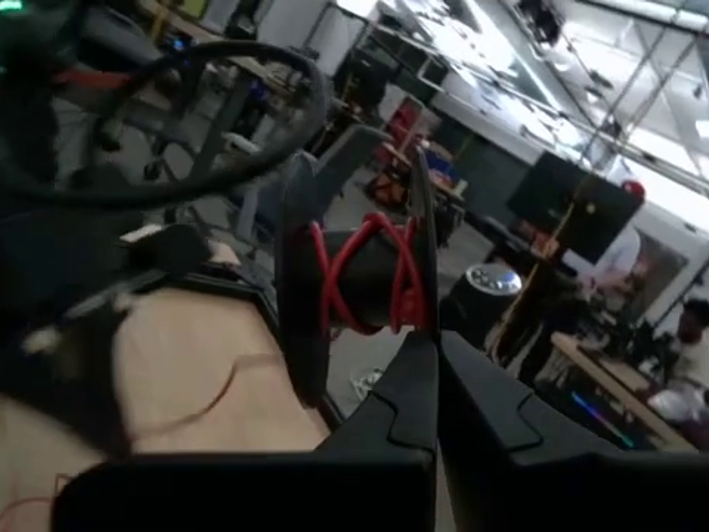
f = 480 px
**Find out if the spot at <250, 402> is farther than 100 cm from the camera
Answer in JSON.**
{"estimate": false}

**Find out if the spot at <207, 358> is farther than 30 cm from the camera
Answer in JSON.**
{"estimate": true}

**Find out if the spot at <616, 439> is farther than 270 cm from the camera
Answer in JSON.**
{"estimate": false}

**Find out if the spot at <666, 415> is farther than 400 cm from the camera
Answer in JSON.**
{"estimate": false}

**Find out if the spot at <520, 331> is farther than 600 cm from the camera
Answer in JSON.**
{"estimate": false}

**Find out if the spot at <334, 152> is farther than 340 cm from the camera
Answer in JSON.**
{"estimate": false}

